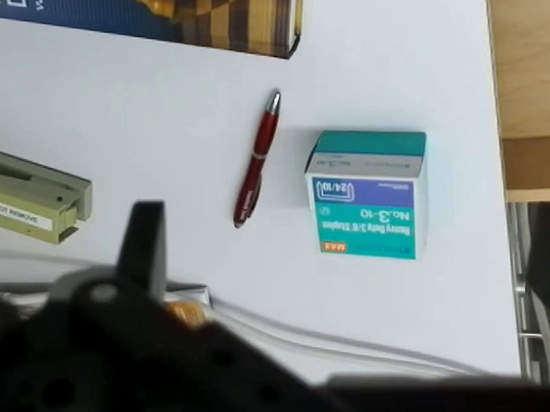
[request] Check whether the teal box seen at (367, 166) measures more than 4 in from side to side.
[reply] no
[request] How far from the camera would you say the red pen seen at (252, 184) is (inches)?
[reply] roughly 21.4 in
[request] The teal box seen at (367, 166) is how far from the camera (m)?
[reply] roughly 0.454 m
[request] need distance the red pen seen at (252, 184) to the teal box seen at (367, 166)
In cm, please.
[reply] roughly 11.6 cm
